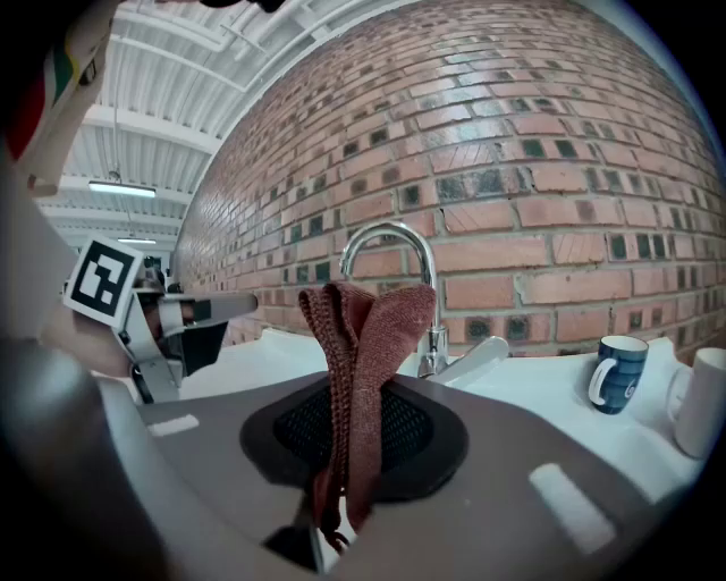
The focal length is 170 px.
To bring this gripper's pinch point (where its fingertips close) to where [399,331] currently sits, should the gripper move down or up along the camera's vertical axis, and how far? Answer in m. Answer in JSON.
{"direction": "up", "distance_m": 0.027}

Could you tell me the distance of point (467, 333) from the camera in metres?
0.25

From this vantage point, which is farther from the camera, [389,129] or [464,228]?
[389,129]

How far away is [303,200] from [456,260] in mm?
418

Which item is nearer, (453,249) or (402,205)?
(453,249)

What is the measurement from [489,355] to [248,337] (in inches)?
30.47

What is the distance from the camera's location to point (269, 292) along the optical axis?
20.56 inches

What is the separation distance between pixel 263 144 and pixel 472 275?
955mm

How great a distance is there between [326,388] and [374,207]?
0.34 m

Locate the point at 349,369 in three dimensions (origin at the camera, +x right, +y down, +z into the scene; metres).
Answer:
(-0.007, 0.045, 0.088)

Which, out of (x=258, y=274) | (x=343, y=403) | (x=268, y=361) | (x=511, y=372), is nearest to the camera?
(x=343, y=403)

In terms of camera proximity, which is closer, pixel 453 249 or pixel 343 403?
pixel 343 403

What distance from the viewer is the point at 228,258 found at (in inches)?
28.59

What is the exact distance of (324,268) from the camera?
15.74 inches

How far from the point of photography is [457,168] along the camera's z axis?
249mm

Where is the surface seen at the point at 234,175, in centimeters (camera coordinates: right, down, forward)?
(-74.1, -64.9, 75.1)

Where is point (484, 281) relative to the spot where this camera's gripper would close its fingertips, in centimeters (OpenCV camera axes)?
(20.3, -6.1, 13.4)

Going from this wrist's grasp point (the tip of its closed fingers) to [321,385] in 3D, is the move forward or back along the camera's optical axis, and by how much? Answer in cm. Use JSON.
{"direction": "back", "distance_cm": 2.4}

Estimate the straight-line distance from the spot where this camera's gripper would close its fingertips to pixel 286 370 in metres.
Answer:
0.39

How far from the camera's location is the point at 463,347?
0.26 meters

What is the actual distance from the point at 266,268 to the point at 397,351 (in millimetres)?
565

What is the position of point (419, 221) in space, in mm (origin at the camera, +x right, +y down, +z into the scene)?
(103, -119, 291)

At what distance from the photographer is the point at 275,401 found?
64mm

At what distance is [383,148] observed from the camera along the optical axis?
316 mm

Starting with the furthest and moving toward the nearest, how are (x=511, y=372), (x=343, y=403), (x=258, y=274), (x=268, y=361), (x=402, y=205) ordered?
1. (x=258, y=274)
2. (x=268, y=361)
3. (x=402, y=205)
4. (x=511, y=372)
5. (x=343, y=403)

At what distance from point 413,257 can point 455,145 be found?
23.5cm

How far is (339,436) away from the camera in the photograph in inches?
2.91
